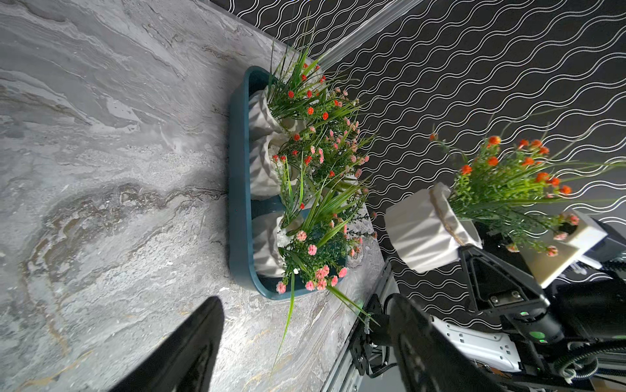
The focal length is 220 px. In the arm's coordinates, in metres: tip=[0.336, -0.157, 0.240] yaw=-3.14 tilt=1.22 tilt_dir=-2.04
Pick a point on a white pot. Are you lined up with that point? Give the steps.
White pot: at (422, 241)
Going straight down, the gripper lands at: (131, 315)
Offset right in the image: about 0.223 m
Offset up in the image: about 0.078 m
Image right, in the arm's axes = (cos(yaw), sin(yaw)) = (cos(-3.14), sin(-3.14)) = (-1.000, -0.002)
Image up, in the arm's axes = (-sin(yaw), cos(yaw)) = (0.002, -1.000)
Move = offset right * image right + offset up * image up = 0.223 * (-1.000, -0.002) + 0.078 * (0.002, -1.000) = (-0.223, -0.078) m
New position = tip + move = (0.336, -0.157) + (-0.223, -0.078) = (0.113, -0.235) m
Length of the move = sqrt((-0.223)^2 + (-0.078)^2) = 0.236 m
Lined up (within 0.02 m)? 0.236 >= 0.02, so no
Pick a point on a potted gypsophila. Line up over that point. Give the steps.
Potted gypsophila: at (512, 178)
Going straight down, the gripper lands at: (131, 315)
Offset right in the image: about 0.242 m
Offset up in the image: about 0.133 m
Image right, in the arm's axes = (cos(yaw), sin(yaw)) = (cos(-3.14), sin(-3.14)) = (-1.000, -0.002)
Image up, in the arm's axes = (-sin(yaw), cos(yaw)) = (0.002, -1.000)
Move = offset right * image right + offset up * image up = 0.242 * (-1.000, -0.002) + 0.133 * (0.002, -1.000) = (-0.242, -0.133) m
New position = tip + move = (0.336, -0.157) + (-0.242, -0.133) = (0.094, -0.290) m
Length of the move = sqrt((-0.242)^2 + (-0.133)^2) = 0.276 m
Lined up to begin with (within 0.02 m)? 0.276 >= 0.02, so no
